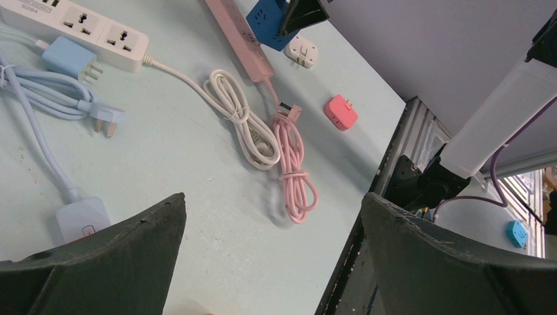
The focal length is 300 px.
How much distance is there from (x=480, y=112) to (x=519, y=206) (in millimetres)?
652

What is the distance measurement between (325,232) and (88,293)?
1.492ft

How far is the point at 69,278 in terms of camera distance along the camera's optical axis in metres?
0.06

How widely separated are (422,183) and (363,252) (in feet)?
0.53

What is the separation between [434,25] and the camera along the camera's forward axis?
647 mm

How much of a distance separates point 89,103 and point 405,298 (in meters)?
0.39

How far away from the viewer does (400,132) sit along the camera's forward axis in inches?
27.87

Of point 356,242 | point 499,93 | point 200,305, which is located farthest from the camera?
point 356,242

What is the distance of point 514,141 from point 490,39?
27.0cm

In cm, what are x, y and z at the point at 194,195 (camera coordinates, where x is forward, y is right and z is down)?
(40.7, -11.5, 5.2)

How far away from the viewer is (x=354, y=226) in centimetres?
53.5

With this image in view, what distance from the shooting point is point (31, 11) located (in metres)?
0.35

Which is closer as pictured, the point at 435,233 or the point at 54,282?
the point at 54,282

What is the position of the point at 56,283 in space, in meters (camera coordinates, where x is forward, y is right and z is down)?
(0.060, -0.046, 0.026)

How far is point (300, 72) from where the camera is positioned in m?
0.59

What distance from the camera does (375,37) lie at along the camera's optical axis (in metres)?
0.72

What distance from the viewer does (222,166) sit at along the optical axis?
44.1 centimetres

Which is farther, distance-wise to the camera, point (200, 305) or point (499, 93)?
point (499, 93)

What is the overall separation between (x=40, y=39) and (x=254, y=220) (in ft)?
1.20

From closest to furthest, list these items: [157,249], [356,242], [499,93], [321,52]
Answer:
[157,249]
[499,93]
[356,242]
[321,52]

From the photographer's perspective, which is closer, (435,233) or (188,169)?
(435,233)

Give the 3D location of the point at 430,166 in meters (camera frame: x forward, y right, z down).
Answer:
(0.508, 0.259, 0.016)

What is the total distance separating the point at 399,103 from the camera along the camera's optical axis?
73.5 centimetres
